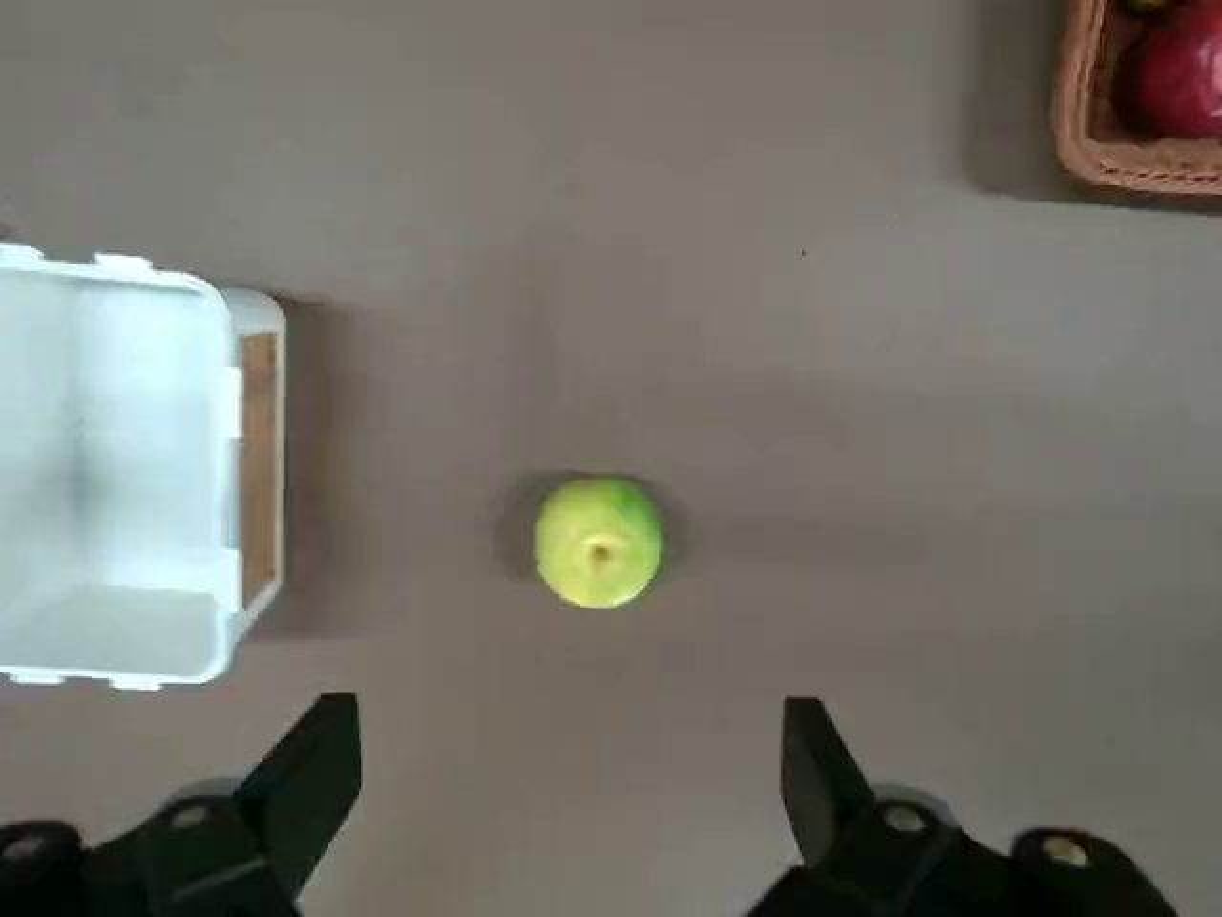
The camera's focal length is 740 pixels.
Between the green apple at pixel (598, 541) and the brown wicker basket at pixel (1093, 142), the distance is 38.5 cm.
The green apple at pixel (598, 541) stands 6.4 cm high.
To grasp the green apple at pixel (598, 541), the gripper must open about 7.7 cm.
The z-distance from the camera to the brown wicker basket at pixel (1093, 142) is 44.6 cm.
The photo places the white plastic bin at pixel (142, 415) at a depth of 46.9 cm.
